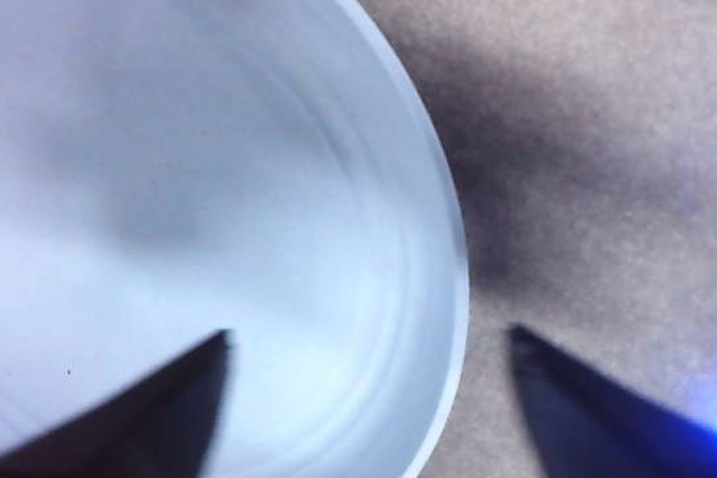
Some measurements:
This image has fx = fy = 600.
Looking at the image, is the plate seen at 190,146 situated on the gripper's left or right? Left
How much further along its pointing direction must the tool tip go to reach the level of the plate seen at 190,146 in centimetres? 6.0 centimeters
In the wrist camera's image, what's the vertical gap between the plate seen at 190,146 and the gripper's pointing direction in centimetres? Up: 3.2 centimeters
